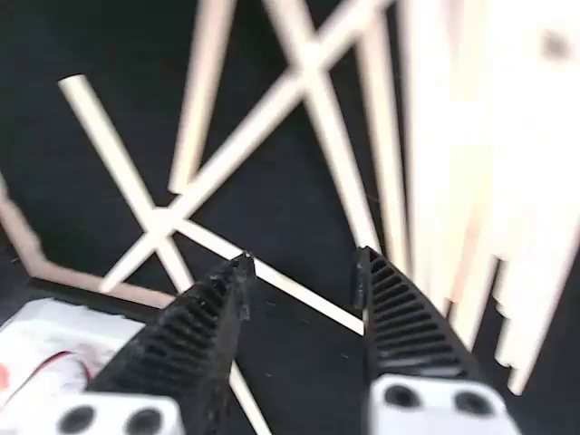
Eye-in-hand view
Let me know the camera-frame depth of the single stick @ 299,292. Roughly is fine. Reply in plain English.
The depth of the single stick @ 299,292 is 18 centimetres.
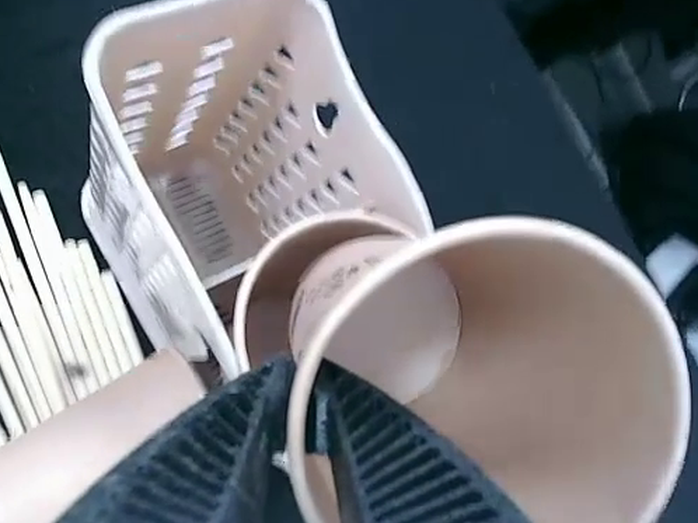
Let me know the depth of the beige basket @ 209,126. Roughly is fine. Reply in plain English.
The depth of the beige basket @ 209,126 is 27 centimetres.
